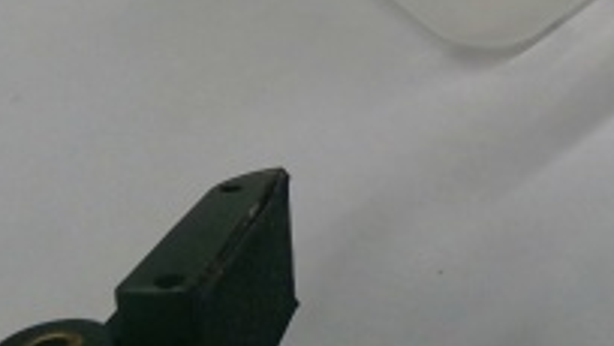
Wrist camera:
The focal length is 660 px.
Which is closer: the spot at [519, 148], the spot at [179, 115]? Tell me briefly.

Should be the spot at [519, 148].

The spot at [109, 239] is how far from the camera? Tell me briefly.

It's 17.6 cm away.

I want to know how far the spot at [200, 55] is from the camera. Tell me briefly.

It's about 20.4 cm away.

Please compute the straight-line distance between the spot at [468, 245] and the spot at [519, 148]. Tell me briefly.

Looks like 3.1 cm.

